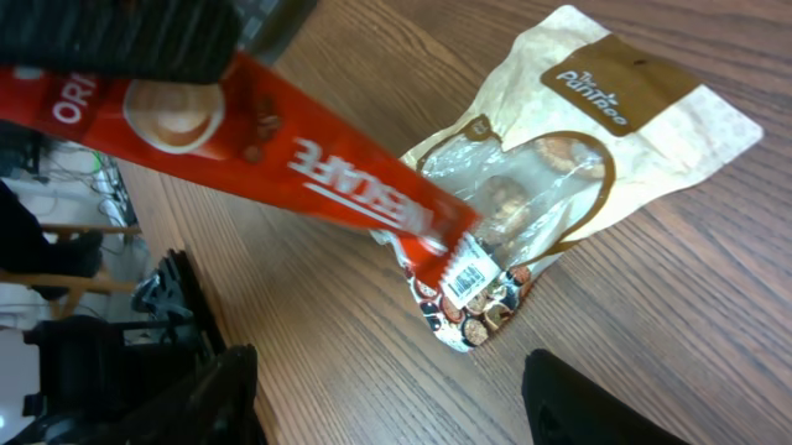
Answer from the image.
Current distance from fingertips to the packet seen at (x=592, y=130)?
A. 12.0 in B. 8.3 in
B
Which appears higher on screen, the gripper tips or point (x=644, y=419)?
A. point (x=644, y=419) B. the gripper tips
B
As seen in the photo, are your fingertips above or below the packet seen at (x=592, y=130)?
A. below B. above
A
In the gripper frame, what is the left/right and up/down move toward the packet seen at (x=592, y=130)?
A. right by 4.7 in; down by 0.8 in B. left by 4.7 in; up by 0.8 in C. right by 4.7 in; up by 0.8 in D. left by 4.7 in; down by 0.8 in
C
